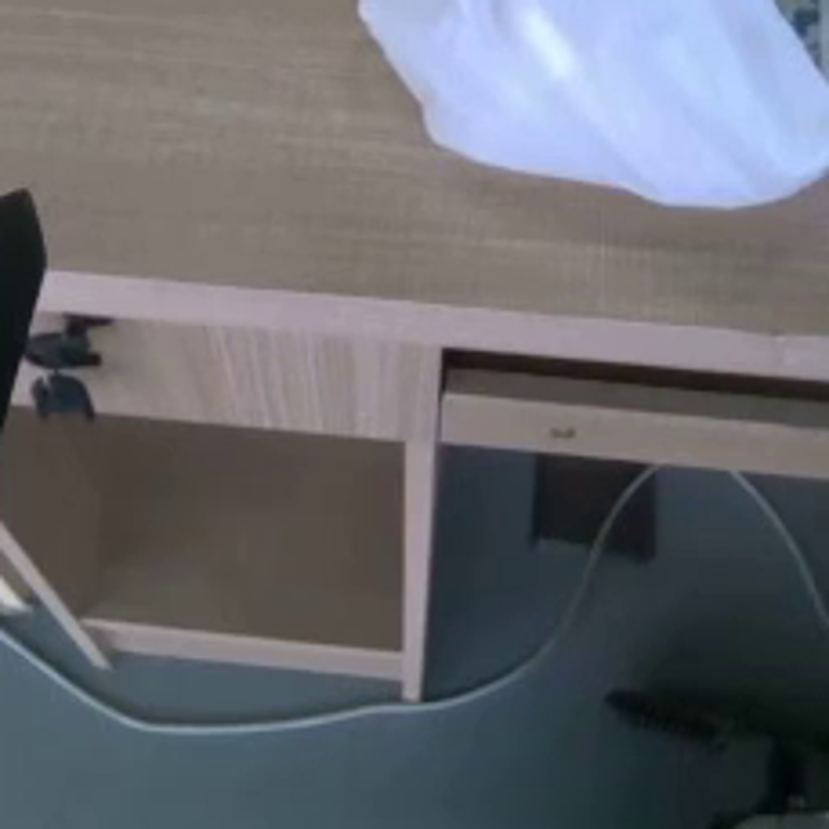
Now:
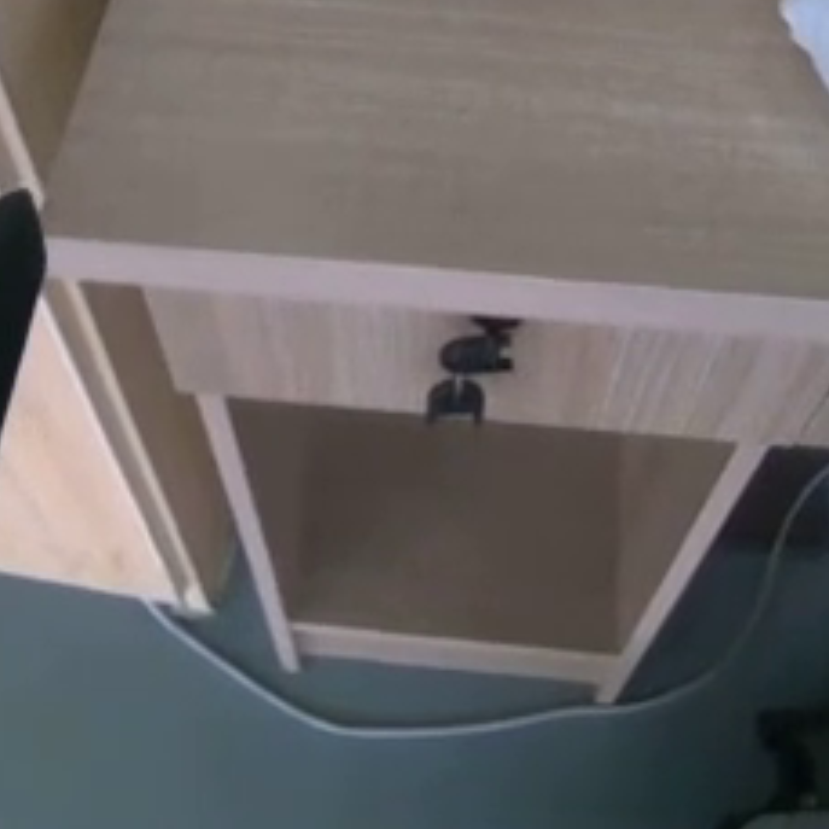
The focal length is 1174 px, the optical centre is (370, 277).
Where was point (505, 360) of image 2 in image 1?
[93, 356]
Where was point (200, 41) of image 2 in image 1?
out of view
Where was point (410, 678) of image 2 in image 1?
[218, 676]
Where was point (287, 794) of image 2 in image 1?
[87, 791]
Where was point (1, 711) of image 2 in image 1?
out of view
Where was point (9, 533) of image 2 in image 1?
out of view
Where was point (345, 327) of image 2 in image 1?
out of view
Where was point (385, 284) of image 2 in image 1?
out of view
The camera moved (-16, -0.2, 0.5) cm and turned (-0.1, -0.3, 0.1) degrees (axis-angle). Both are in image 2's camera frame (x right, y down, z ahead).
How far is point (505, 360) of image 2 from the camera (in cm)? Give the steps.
In image 1: (93, 356)
Lens distortion: small
Without the rotation = (93, 356) rotated by (0.1, 0.3, -0.1) degrees = (100, 354)
Shift in x = 100 - 505 = -405 px
Pixels from centre = 100 - 370 = -270 px
Depth = (focal length * move right - pixels from centre * move ahead) / shift = (1174 * (-16) - (-270) * 0.5) / (-405) = (-18784 - (-135)) / (-405) = -18649 / (-405) = 46.0 cm
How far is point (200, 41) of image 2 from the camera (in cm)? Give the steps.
In image 1: out of view, so can't triangulate
Depth ~ 47.5 cm
